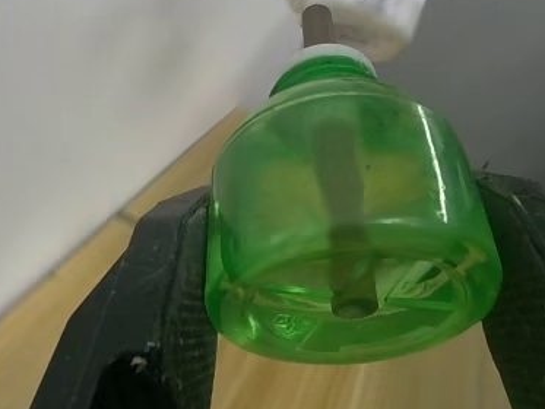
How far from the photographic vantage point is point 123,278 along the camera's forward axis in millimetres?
72

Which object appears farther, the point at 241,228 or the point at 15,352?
the point at 15,352

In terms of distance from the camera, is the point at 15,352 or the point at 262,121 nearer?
the point at 262,121

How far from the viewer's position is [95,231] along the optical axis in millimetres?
421

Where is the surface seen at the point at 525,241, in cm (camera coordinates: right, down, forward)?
(3.3, 0.5, 7.3)

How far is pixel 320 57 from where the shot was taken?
113 millimetres

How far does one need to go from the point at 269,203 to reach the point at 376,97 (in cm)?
2.5

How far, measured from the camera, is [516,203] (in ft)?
0.260

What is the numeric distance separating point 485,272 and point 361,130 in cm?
2.6

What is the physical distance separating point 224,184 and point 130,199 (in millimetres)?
394

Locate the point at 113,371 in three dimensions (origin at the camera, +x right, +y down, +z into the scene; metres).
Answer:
(-0.017, 0.018, 0.063)

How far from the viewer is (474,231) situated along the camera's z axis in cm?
7.5

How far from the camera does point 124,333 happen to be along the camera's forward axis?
0.065m

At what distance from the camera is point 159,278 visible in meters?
0.071

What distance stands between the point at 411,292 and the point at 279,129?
3.1 centimetres

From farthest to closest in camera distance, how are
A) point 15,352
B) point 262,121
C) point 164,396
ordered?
1. point 15,352
2. point 262,121
3. point 164,396

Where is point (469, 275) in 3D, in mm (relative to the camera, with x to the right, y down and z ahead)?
(27, 10, 79)

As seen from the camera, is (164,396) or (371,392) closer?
(164,396)

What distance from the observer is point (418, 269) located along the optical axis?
0.257 ft

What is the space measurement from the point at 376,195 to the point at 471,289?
2.0cm

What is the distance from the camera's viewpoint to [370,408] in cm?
33.2

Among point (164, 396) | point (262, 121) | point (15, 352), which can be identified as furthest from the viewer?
point (15, 352)
